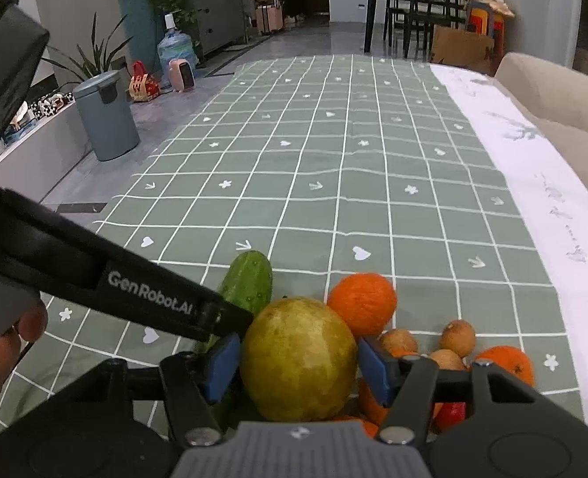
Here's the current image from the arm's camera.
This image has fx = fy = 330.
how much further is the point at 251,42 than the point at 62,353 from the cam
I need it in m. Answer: 3.01 m.
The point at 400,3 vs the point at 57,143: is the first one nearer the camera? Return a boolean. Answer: False
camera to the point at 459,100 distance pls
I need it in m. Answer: 0.52 m.
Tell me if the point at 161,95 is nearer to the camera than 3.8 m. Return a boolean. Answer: True
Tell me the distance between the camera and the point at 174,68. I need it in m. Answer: 1.90 m.
